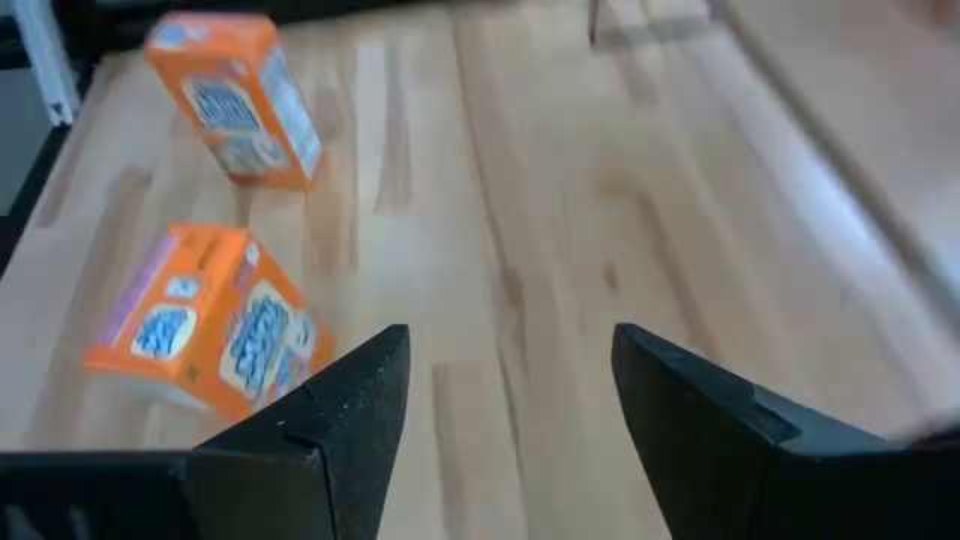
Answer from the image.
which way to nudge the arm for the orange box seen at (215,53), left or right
Left
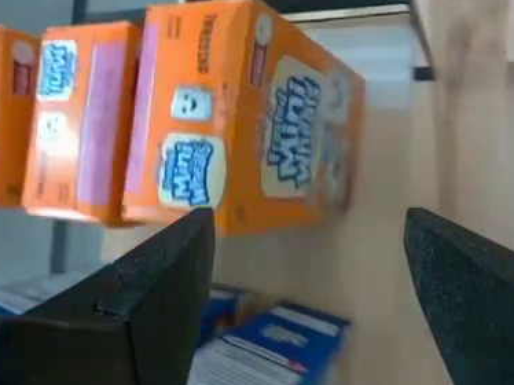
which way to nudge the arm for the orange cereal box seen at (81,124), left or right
Left
